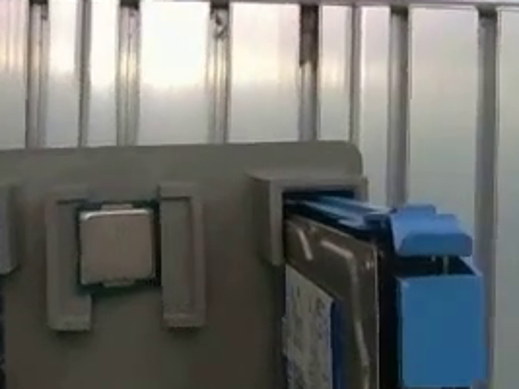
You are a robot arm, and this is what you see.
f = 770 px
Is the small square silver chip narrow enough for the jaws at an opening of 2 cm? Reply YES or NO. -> NO
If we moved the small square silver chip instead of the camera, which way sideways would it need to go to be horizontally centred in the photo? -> right
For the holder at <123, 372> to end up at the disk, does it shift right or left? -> right
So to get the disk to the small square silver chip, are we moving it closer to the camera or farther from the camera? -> farther
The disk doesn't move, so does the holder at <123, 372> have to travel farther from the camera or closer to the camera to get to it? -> closer
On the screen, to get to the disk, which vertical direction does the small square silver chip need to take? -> down
